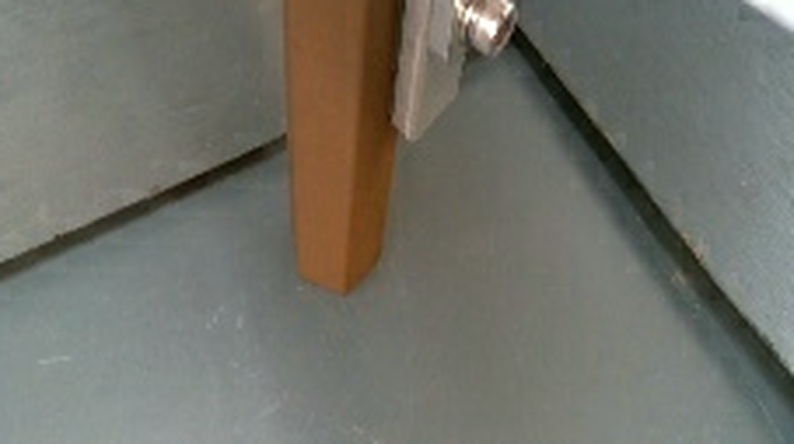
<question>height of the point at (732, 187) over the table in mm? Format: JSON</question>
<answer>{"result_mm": 25}</answer>
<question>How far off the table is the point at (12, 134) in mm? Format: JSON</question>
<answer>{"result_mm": 30}</answer>
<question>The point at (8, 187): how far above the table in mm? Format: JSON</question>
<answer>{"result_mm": 21}</answer>
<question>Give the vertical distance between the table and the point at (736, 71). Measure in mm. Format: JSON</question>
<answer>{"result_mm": 40}</answer>
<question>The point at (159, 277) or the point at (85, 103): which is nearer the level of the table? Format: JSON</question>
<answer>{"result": "point at (159, 277)"}</answer>
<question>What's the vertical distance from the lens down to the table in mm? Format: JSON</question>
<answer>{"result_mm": 165}</answer>
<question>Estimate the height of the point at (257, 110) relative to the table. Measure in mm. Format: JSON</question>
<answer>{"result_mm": 16}</answer>
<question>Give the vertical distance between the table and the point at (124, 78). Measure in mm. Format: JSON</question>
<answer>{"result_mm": 32}</answer>
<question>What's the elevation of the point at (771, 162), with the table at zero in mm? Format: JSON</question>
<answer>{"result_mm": 34}</answer>
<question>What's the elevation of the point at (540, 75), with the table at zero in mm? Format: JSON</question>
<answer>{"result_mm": 0}</answer>
